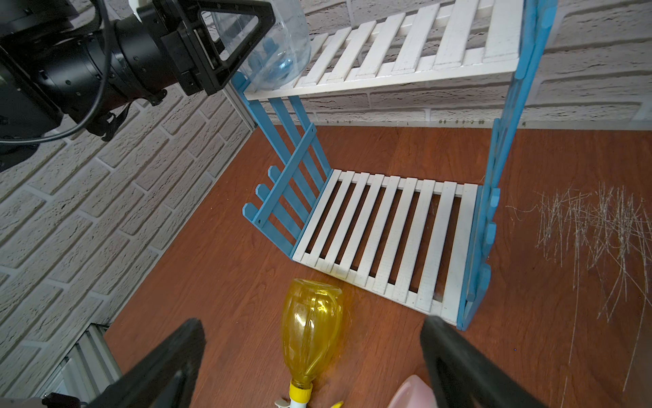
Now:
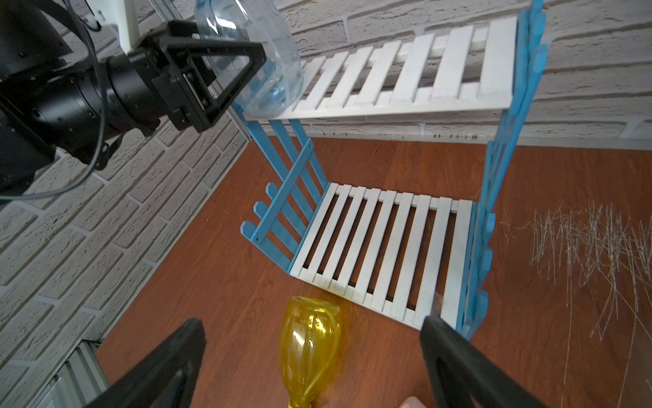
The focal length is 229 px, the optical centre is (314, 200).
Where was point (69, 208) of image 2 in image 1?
[76, 194]
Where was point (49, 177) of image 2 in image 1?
[56, 163]
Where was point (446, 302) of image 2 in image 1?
[449, 285]
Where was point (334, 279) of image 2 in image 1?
[336, 264]
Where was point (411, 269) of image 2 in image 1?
[414, 253]
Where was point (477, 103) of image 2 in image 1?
[483, 67]
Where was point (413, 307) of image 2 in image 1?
[415, 290]
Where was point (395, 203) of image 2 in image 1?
[399, 188]
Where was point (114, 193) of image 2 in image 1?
[119, 180]
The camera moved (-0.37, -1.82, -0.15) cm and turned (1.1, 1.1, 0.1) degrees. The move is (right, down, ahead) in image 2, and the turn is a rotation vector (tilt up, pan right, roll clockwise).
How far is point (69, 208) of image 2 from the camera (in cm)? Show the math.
Same point in image 1: (76, 194)
Lens distortion: small
With the camera's turn undone = (76, 194) rotated by (-1.1, -1.1, -0.1) degrees = (67, 199)
Shift in y = 199 - 208 = -9 px, too small to triangulate
Estimated depth ≈ 52.0 cm
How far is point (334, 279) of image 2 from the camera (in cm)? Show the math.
Same point in image 1: (336, 264)
Lens distortion: small
With the camera's turn undone = (336, 264) rotated by (-1.1, -1.1, -0.1) degrees = (332, 269)
Shift in y = 269 - 279 = -10 px
Pixels from centre = 269 - 200 = 69 px
Depth = (focal length × move down - pixels from centre × move ahead) / shift = (229 × (-1.82) - 69 × (-0.15)) / (-10) = (-416.78 - (-10.35)) / (-10) = -406.43 / (-10) = 40.6 cm
